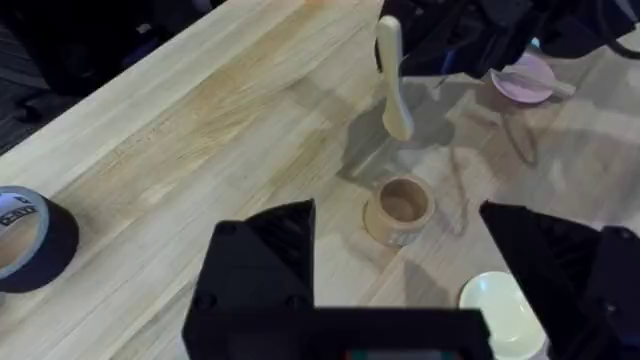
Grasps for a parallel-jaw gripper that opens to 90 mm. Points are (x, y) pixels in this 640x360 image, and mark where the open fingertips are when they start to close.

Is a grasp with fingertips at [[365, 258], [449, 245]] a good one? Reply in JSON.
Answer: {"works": false, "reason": "slips"}

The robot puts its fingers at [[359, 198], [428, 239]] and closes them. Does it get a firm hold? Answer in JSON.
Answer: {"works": true}

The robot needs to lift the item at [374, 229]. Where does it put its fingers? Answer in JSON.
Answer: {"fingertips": [[362, 193], [432, 233]]}

